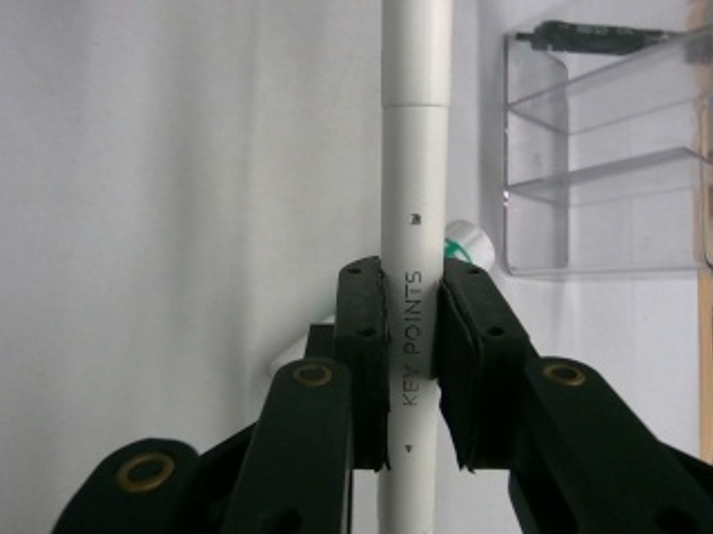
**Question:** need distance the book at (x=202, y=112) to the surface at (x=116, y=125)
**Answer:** There isn't a book in this view.

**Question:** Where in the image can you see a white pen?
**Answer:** (x=415, y=167)

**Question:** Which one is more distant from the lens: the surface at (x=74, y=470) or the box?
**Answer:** the box

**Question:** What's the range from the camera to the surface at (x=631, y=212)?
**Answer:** 18.5 cm

